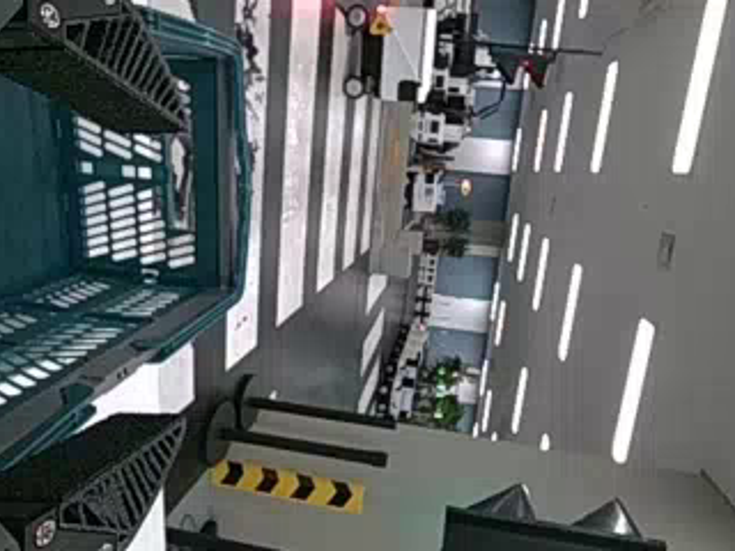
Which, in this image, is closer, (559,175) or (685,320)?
(685,320)

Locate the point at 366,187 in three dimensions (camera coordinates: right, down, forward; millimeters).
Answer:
(-14, -1026, 5776)

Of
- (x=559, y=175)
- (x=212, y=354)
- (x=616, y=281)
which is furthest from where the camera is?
(x=559, y=175)

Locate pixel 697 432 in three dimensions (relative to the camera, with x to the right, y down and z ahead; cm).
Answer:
(199.0, 95.2, 296.8)

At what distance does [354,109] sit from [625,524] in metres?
3.96

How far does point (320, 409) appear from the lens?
2.85 m

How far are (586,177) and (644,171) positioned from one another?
2010 millimetres

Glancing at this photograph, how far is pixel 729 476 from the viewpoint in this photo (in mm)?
2605

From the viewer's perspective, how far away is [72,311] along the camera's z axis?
0.35 m

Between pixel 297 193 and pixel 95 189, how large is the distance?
3010mm

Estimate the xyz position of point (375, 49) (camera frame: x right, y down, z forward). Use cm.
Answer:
(6.7, -190.8, 417.1)

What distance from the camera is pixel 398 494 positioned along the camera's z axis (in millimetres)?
2491

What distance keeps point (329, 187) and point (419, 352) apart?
766.7 cm

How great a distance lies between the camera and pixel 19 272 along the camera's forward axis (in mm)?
376

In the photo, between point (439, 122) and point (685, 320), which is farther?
point (439, 122)

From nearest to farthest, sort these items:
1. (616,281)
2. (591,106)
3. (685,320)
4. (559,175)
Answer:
1. (685,320)
2. (616,281)
3. (591,106)
4. (559,175)

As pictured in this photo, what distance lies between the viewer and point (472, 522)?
5.457 feet

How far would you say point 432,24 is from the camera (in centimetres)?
396.3

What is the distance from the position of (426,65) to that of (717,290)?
2662 millimetres

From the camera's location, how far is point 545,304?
7.71m

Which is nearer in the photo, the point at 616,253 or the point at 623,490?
the point at 623,490

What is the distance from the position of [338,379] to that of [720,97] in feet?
14.06

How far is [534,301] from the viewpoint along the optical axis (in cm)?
862.5
